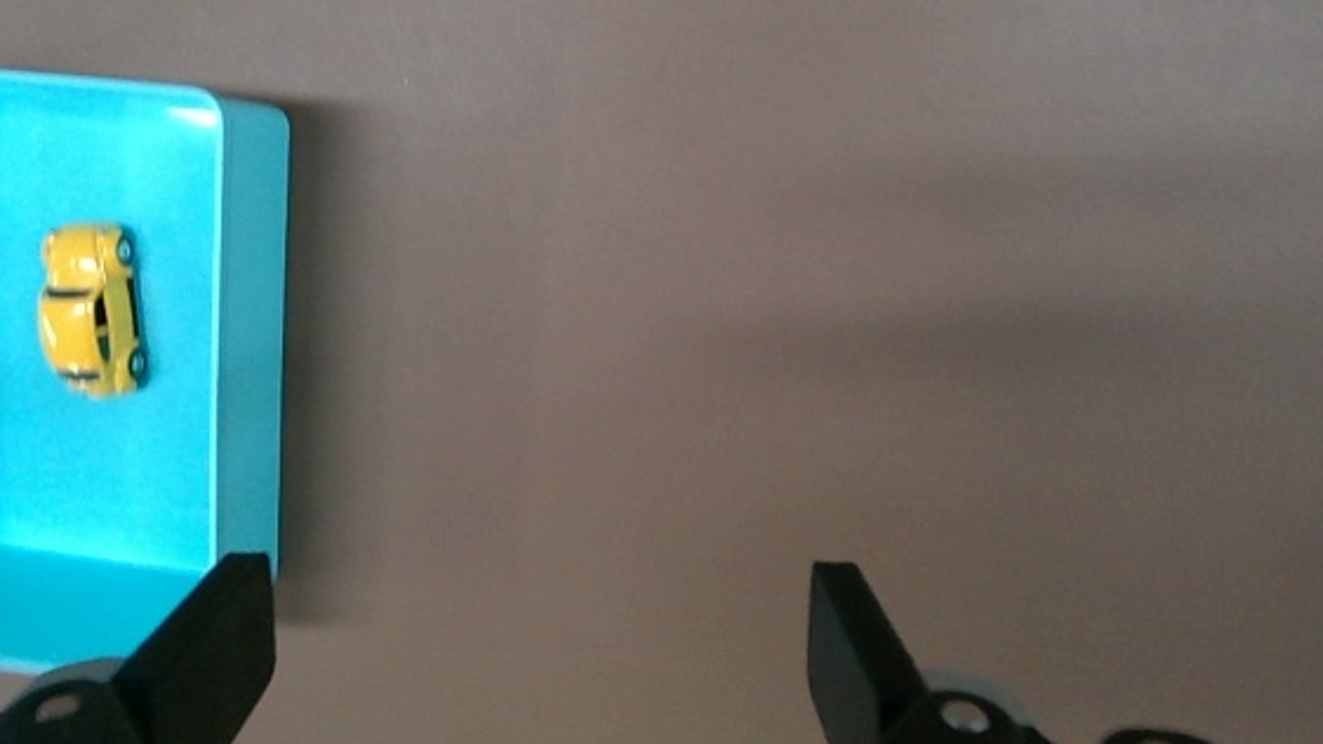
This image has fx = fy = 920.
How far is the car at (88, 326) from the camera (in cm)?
54.5
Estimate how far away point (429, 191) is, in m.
0.530
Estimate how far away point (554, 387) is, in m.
0.544
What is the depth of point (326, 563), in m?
0.577
